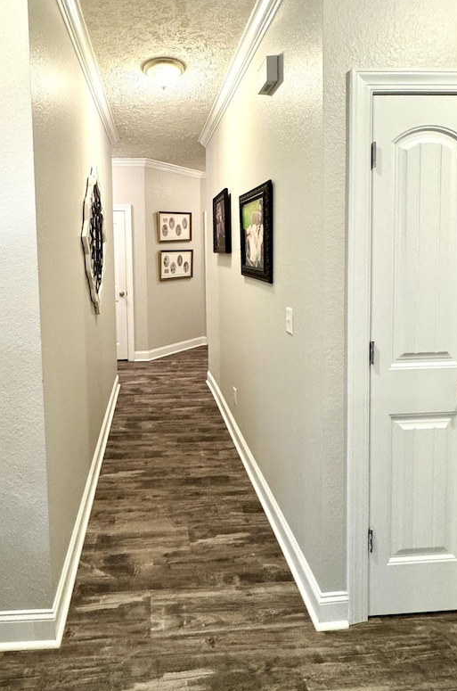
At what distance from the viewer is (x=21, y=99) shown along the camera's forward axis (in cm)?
185

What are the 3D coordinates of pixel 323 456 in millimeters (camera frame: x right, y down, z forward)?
(355, 411, 2095)

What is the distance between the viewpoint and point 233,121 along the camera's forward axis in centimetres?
395

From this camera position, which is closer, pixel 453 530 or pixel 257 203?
pixel 453 530

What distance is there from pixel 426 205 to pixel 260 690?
5.70 ft

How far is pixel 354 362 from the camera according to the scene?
6.68 feet

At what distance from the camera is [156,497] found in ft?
11.0

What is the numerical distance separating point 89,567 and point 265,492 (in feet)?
3.42

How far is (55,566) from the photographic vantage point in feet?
7.04

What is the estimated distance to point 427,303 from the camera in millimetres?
2071

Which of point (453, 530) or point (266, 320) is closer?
point (453, 530)

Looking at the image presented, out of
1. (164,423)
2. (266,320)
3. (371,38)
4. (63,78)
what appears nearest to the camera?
(371,38)

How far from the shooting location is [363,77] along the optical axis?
75.4 inches

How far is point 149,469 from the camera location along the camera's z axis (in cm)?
378

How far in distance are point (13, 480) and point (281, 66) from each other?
6.74 feet

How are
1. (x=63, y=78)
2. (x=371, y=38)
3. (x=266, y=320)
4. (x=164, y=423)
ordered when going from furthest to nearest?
(x=164, y=423) > (x=266, y=320) > (x=63, y=78) > (x=371, y=38)

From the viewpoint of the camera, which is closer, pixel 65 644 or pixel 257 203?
pixel 65 644

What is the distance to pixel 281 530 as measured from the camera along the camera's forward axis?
9.18 feet

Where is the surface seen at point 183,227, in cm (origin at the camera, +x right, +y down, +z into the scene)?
(-66, -173, 824)

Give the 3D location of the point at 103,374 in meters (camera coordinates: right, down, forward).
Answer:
(-0.99, 0.23, 4.46)

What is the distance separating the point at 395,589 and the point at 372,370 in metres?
0.87

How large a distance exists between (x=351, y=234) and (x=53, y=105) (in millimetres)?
1345

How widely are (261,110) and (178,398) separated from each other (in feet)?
10.8
